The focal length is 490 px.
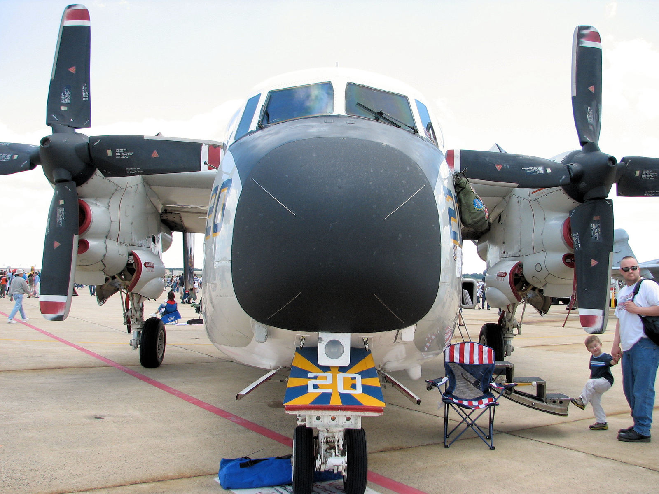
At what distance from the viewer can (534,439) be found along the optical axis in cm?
458

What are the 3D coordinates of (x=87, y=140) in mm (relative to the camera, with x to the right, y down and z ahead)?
(-3202, -1403, 6512)

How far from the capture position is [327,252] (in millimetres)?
2678

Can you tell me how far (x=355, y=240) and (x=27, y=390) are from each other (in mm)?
5525

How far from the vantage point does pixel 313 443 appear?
3150mm

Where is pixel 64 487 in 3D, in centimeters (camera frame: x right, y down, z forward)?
(-172, 157, 320)

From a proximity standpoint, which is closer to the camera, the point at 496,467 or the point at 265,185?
the point at 265,185

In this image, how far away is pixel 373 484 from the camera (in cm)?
334

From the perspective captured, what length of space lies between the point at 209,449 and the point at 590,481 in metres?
2.90

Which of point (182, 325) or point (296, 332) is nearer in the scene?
point (296, 332)

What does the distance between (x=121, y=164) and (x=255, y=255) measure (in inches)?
157

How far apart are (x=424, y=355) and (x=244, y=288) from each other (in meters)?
1.55

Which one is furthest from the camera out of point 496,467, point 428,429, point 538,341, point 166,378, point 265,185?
point 538,341

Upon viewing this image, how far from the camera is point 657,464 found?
3.91 metres

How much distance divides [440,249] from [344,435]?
1.37 meters

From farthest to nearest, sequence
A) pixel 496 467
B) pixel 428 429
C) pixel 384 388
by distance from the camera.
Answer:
pixel 384 388, pixel 428 429, pixel 496 467

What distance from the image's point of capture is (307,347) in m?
3.23

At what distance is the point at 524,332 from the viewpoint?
16516 millimetres

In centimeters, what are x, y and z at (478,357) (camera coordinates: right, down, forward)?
(139, 102, 457)

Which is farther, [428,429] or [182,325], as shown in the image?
[182,325]

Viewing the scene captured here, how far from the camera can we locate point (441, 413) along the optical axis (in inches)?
218

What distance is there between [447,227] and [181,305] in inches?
1090

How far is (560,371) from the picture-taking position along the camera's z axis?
8.65 meters
